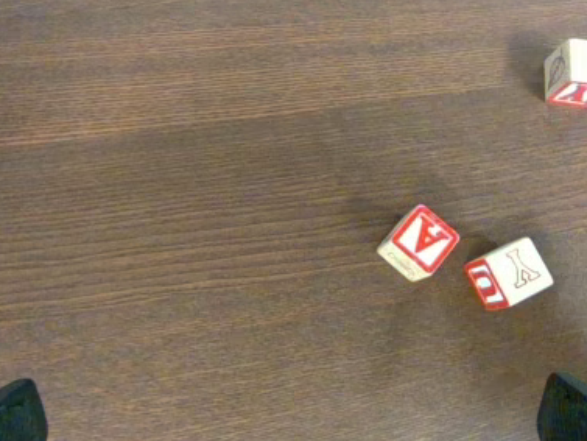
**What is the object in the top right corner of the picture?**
A wooden toy block

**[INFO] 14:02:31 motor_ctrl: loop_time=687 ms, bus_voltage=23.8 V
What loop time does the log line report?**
687 ms

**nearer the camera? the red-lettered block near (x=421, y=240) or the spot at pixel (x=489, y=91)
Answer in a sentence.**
The red-lettered block near (x=421, y=240) is in front.

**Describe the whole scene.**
Three wooden alphabet blocks with red markings lie on a dark brown wood-grain surface. They are all on the right side of the view, and the left side is mostly empty. Dark gripper tips show at the bottom left and bottom right corners.

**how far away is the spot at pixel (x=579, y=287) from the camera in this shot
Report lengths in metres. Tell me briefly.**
0.314 metres from the camera.

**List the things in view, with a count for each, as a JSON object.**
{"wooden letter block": 3, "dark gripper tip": 2, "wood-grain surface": 1}

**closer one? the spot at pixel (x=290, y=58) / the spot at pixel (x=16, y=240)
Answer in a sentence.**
The spot at pixel (x=16, y=240) is nearer.

